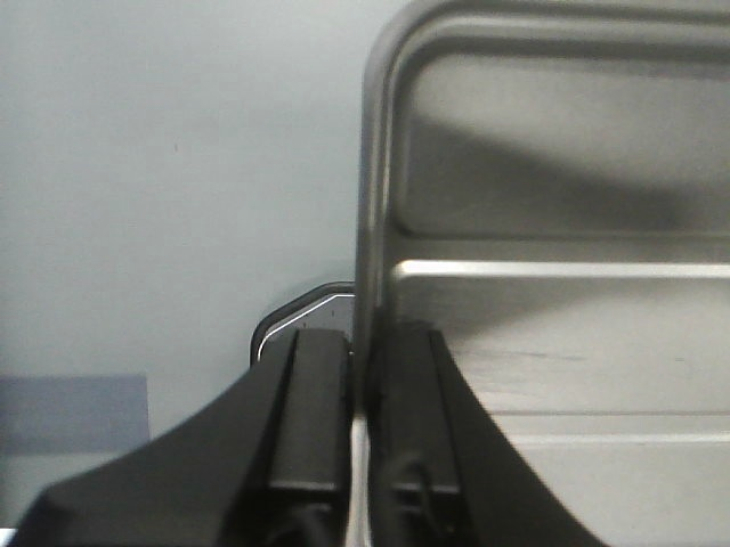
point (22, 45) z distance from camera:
90.6 cm
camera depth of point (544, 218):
12.9 cm
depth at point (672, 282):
13.5 cm
